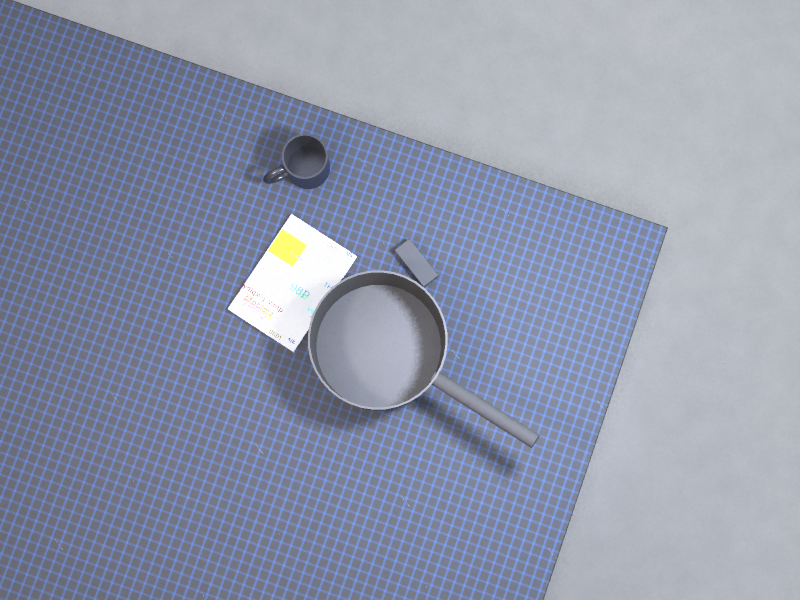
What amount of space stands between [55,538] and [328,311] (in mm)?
527

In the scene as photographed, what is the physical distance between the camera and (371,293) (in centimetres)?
205.9

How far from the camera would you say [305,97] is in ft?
9.35

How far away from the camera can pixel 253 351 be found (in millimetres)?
2052

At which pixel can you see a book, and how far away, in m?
(291, 282), 2.055 m

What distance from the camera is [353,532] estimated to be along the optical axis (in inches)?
79.49

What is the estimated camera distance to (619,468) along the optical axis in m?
2.76

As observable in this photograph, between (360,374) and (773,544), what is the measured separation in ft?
3.73

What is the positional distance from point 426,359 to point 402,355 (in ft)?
0.12

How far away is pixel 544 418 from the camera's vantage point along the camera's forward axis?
2.04 metres

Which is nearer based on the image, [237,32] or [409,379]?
[409,379]

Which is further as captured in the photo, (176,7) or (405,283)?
(176,7)

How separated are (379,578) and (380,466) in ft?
0.54

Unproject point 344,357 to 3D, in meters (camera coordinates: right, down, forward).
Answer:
(-0.084, 0.087, 2.047)

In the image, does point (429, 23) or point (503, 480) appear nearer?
point (503, 480)

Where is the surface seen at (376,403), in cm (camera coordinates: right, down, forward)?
(-3.5, 15.5, 203.9)

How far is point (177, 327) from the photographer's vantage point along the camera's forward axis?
6.745ft

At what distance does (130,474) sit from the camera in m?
2.03

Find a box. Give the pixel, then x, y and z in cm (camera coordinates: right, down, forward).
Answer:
(416, 263), at (2.5, -5.5, 204.6)
